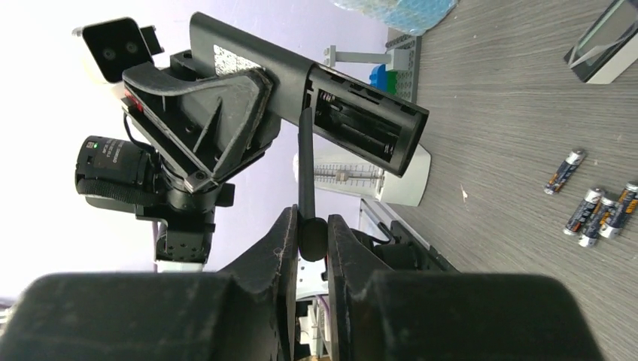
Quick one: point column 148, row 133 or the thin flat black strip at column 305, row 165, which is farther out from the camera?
Point column 148, row 133 is deeper.
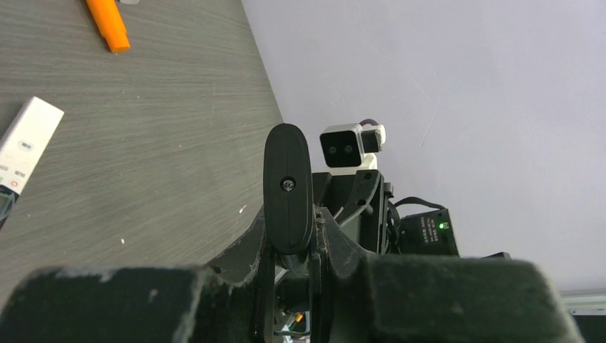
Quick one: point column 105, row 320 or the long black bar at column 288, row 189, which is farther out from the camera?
The long black bar at column 288, row 189 is deeper.
